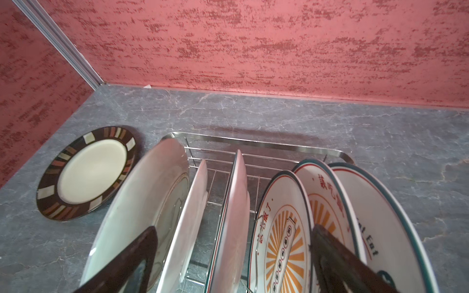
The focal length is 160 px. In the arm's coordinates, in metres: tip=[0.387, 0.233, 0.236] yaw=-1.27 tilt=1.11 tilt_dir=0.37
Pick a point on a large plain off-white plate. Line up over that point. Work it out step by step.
Large plain off-white plate: at (152, 194)
Where the gripper would land: (235, 243)
Offset right in the picture ≈ -0.078 m
Offset up in the picture ≈ 0.040 m
Picture right, in the arm's axes = (cos(yaw), sin(yaw)) = (cos(-1.27), sin(-1.27)) = (0.296, -0.955)
Picture up, in the arm's axes = (-sin(yaw), cos(yaw)) = (0.955, 0.296)
Move = offset right × picture right + offset up × picture up = -0.078 × (0.296, -0.955) + 0.040 × (0.955, 0.296) = (0.015, 0.086) m
Target = tip + move = (0.387, 0.233) + (0.015, 0.086) = (0.402, 0.319) m
Distance to move = √(0.015² + 0.086²) = 0.087 m
Lined up already (within 0.02 m)? 0.087 ≥ 0.02, so no
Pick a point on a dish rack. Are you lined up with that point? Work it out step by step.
Dish rack: at (269, 158)
Where the gripper would land: (235, 243)
Offset right in the picture ≈ 0.058 m
Offset up in the picture ≈ 0.176 m
Picture right, in the arm's axes = (cos(yaw), sin(yaw)) = (cos(-1.27), sin(-1.27)) = (0.296, -0.955)
Picture up, in the arm's axes = (-sin(yaw), cos(yaw)) = (0.955, 0.296)
Move = offset right × picture right + offset up × picture up = 0.058 × (0.296, -0.955) + 0.176 × (0.955, 0.296) = (0.185, -0.003) m
Target = tip + move = (0.387, 0.233) + (0.185, -0.003) = (0.572, 0.230) m
Distance to move = √(0.185² + (-0.003)²) = 0.185 m
Lined up (within 0.02 m)? 0.185 ≥ 0.02, so no
